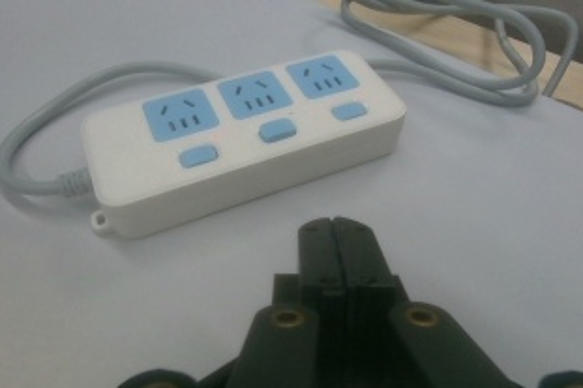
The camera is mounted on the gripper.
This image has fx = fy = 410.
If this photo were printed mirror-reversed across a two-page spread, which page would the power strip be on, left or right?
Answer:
Right.
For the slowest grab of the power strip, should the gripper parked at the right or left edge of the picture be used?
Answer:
Right.
